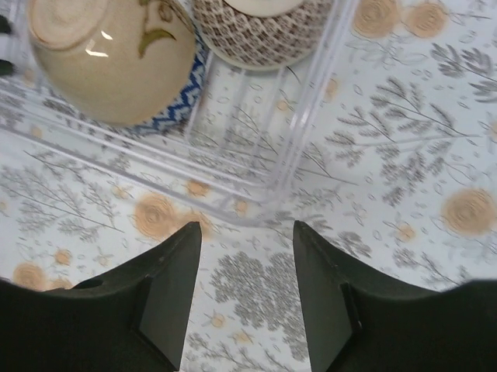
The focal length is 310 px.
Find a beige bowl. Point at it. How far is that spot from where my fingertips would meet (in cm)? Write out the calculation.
Where the fingertips would meet: at (245, 228), depth ≈ 14.9 cm
Beige bowl: at (261, 35), depth ≈ 20.3 cm
Forward = object depth - fingertip depth = 20.3 - 14.9 = 5.4 cm
Right of the fingertips ≈ 1.0 cm
Down from the fingertips ≈ -12.2 cm
Straight-line distance = √(forward² + right² + down²) = √(5.4² + 1.0² + (-12.2)²) = 13.4 cm
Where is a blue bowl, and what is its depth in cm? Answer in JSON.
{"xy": [176, 112], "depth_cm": 25.3}
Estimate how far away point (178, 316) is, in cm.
10.4
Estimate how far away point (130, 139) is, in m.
0.295
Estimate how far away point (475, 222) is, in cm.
25.0
